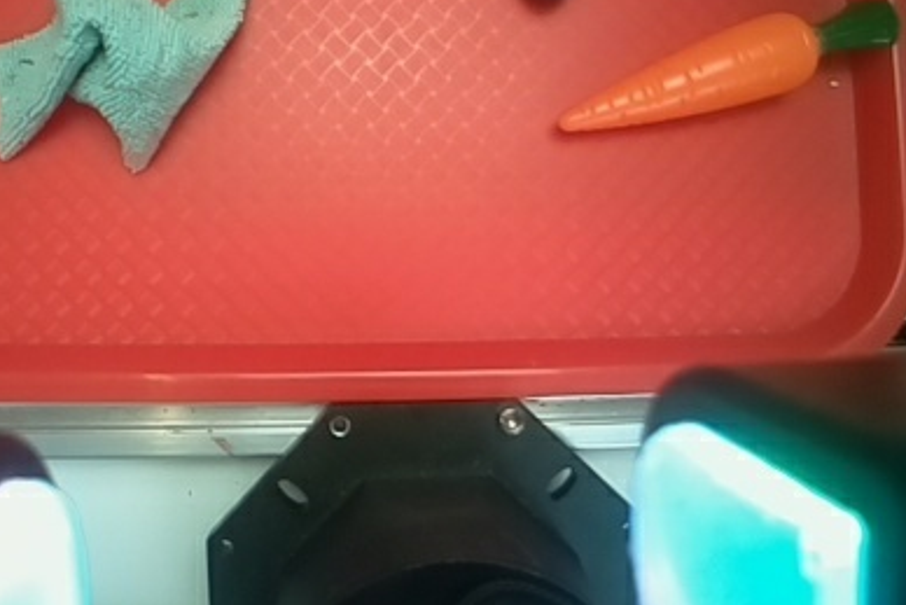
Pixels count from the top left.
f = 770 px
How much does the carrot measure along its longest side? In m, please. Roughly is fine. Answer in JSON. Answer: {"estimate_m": 0.13}
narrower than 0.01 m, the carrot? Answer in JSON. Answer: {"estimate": false}
